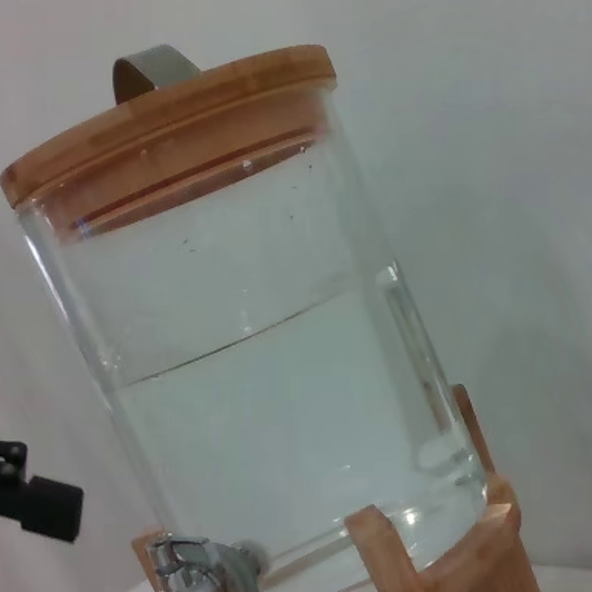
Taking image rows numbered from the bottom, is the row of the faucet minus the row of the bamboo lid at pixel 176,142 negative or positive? negative
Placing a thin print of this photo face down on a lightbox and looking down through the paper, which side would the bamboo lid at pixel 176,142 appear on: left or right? right
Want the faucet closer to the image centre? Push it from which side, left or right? left
